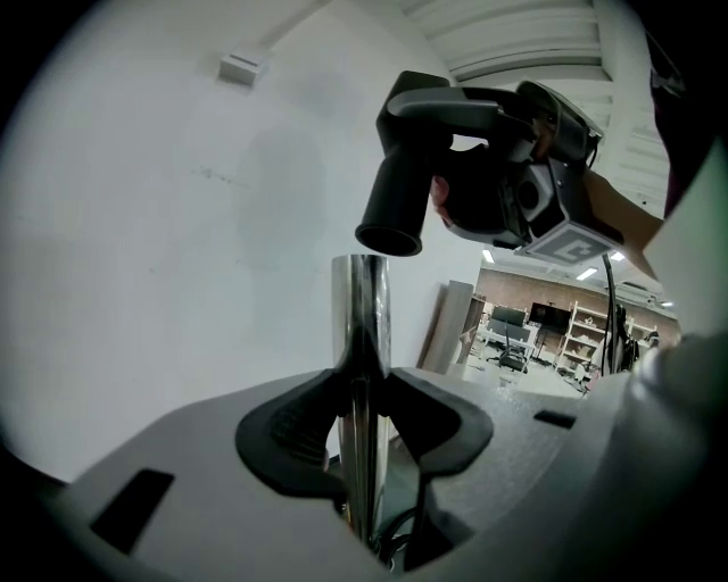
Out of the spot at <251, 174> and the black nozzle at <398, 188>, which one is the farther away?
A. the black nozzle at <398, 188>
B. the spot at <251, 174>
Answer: B.
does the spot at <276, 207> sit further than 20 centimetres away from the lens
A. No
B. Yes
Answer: B.
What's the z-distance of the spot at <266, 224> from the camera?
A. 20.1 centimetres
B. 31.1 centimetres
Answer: B.
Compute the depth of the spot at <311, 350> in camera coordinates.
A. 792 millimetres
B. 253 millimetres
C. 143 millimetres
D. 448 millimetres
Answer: D.
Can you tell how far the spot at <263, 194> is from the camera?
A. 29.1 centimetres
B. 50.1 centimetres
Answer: A.
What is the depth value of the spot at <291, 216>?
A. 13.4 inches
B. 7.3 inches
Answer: A.
